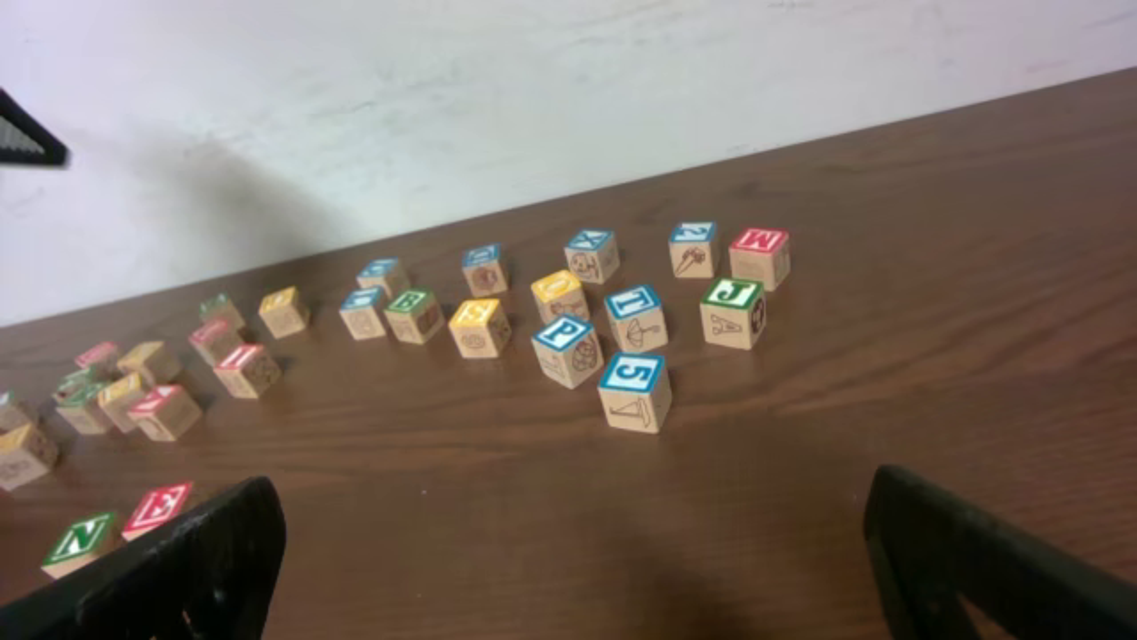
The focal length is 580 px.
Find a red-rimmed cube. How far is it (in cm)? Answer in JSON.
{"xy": [164, 415], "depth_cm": 41.2}
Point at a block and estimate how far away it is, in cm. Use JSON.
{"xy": [633, 383], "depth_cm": 30.3}
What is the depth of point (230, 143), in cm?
59.0
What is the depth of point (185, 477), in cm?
38.6
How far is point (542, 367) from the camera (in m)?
0.37
